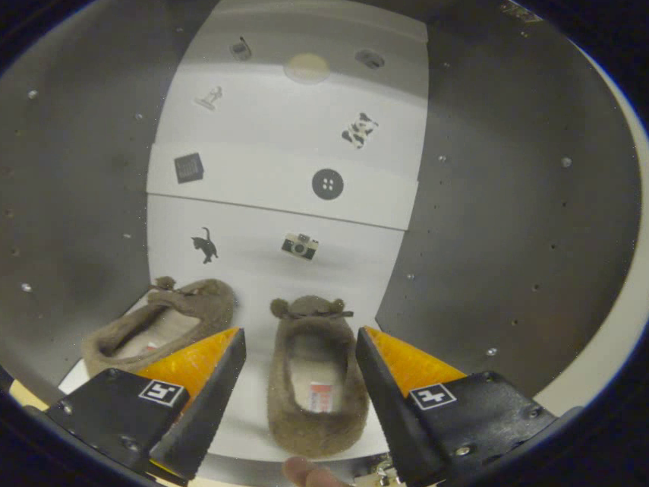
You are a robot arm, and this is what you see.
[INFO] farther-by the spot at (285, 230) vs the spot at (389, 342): 18 cm
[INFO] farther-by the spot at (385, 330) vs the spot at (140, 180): 8 cm
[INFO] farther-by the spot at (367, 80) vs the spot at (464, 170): 6 cm
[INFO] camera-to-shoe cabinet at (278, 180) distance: 29 cm
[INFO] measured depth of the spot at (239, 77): 24 cm
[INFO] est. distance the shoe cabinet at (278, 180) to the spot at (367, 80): 21 cm
